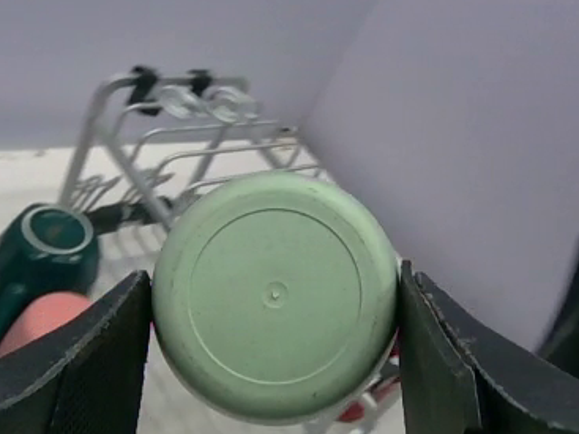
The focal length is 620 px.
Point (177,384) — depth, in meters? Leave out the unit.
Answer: 0.592
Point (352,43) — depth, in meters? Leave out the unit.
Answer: 1.024
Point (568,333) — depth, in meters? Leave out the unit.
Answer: 0.314
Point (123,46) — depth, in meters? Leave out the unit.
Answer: 0.755
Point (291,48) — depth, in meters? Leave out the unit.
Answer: 0.943
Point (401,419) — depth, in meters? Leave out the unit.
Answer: 0.691
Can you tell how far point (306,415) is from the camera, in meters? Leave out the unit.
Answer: 0.132
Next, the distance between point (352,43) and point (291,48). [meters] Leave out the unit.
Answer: 0.135
